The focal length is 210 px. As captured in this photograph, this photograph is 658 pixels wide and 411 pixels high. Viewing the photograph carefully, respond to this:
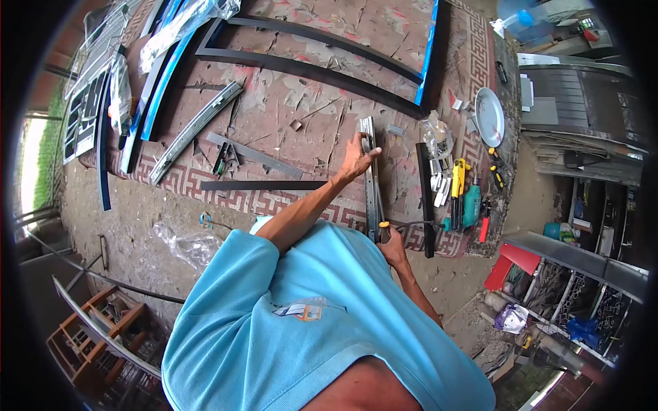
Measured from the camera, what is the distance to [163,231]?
3.741ft

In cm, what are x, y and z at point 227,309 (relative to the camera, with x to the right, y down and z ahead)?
(-11.1, 10.9, 17.3)

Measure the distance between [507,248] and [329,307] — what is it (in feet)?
7.616

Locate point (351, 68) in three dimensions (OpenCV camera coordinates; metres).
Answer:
(0.048, -0.403, 0.539)

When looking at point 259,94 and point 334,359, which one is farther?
point 259,94

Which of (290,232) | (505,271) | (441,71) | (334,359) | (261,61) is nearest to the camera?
(334,359)

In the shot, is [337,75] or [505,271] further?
[505,271]

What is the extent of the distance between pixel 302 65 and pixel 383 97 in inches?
9.89

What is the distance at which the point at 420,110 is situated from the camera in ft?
1.754

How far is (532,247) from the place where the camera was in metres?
1.536

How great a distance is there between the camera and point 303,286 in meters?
0.278

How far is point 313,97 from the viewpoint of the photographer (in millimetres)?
537

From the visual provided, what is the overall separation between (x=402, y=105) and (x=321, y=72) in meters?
0.254

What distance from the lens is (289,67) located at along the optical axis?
1.651ft

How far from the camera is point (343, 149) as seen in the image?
1.864 feet

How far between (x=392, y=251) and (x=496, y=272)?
201.3cm

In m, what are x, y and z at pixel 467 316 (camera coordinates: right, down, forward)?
(1.469, 1.273, 1.748)

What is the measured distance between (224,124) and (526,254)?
9.042ft

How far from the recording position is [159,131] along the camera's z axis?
472 millimetres

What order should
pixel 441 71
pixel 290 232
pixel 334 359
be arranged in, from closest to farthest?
pixel 334 359 < pixel 290 232 < pixel 441 71

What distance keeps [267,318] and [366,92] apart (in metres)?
0.589

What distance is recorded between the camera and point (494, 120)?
2.110 feet

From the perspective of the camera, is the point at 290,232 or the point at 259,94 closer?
the point at 290,232
